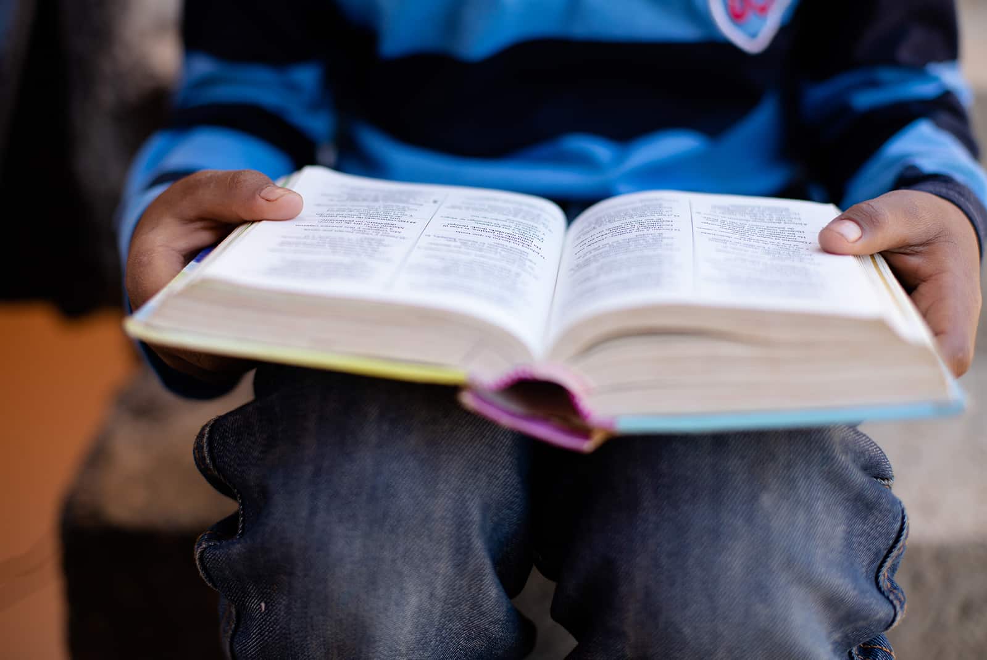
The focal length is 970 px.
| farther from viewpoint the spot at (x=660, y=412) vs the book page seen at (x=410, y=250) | the book page seen at (x=410, y=250) |
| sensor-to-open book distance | 0.34 meters |
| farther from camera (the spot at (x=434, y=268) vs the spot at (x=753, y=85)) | the spot at (x=753, y=85) |
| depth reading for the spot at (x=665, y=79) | 0.49 meters |
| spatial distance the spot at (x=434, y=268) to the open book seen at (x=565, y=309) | 0.05 meters |
